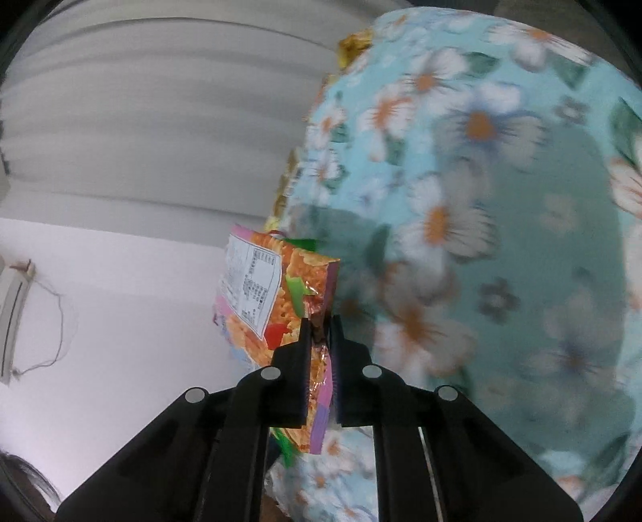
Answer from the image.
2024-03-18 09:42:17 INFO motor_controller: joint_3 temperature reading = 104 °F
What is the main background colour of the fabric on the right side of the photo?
Light blue
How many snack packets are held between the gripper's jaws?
One
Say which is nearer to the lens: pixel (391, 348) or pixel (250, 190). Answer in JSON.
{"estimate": "pixel (391, 348)"}
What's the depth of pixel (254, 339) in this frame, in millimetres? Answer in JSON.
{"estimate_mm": 158}
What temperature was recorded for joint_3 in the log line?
The recorded temperature for joint_3 was 104 °F.
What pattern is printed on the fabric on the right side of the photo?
The fabric bears a floral pattern of flowers and leaves.
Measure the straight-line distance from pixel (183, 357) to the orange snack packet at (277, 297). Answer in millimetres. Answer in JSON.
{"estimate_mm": 1542}
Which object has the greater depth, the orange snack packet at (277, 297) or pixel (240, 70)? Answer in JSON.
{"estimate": "pixel (240, 70)"}
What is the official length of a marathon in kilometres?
42.195 kilometres
